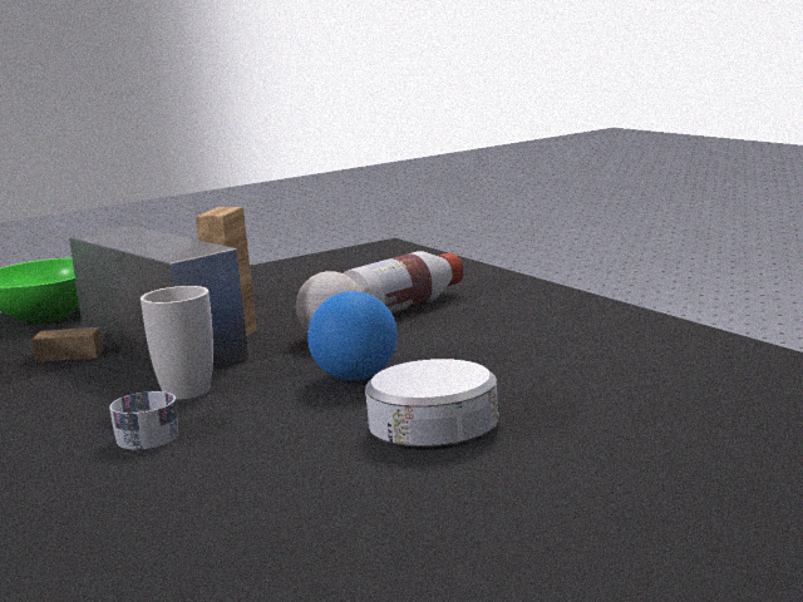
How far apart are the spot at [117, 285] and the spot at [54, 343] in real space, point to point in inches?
2.9 in
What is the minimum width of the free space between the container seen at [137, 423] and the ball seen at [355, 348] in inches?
4.5 in
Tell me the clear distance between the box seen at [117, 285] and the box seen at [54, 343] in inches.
0.2 in
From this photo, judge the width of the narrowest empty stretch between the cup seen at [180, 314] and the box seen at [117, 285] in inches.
0.3 in
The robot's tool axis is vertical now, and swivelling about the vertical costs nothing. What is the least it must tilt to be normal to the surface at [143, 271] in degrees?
90°
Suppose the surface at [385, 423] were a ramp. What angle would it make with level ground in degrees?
90°
